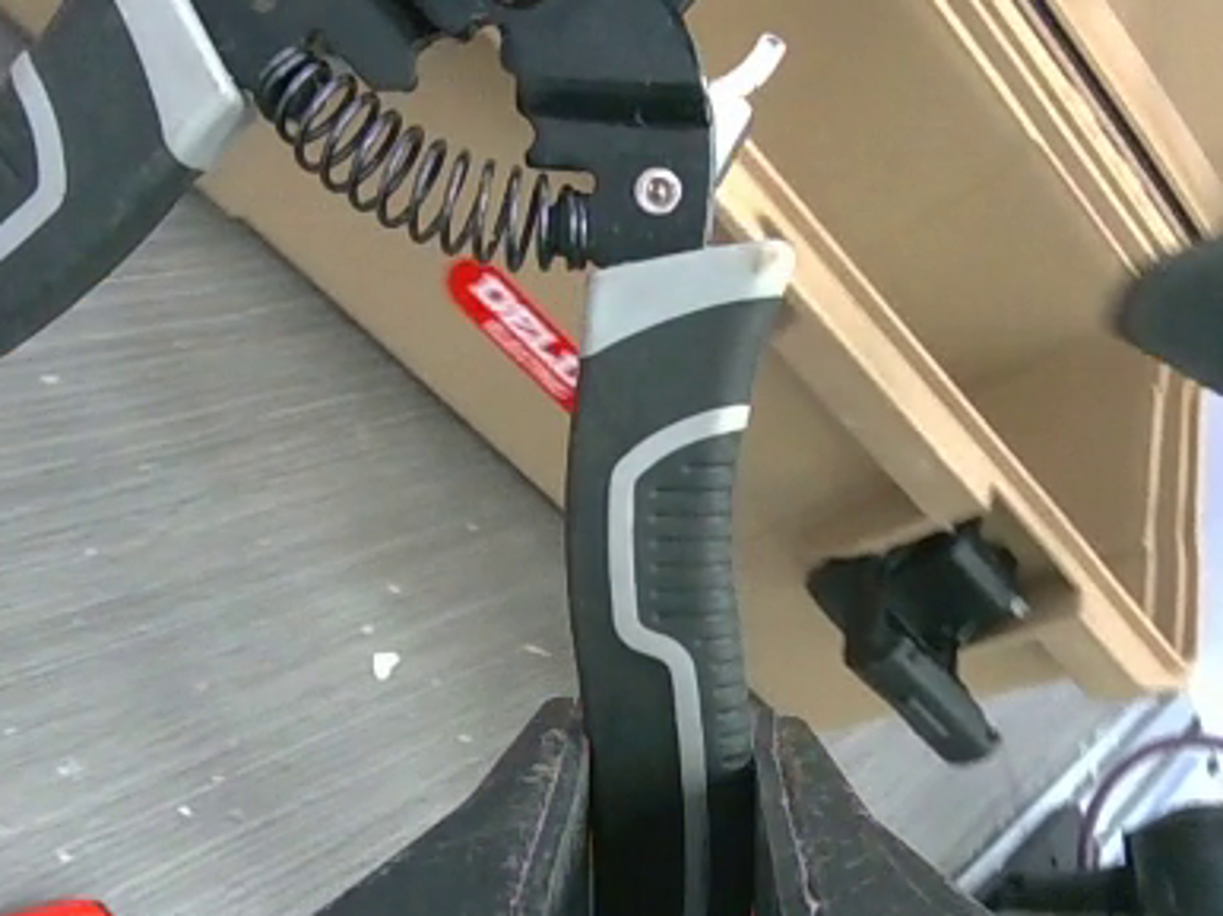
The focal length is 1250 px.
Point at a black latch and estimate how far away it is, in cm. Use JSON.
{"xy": [917, 600], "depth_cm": 39.7}
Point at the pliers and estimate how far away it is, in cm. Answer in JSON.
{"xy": [296, 11], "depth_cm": 11.8}
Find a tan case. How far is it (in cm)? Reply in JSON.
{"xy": [1078, 42], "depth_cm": 50.5}
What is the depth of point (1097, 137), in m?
0.515
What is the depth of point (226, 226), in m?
0.414
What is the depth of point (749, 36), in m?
0.511
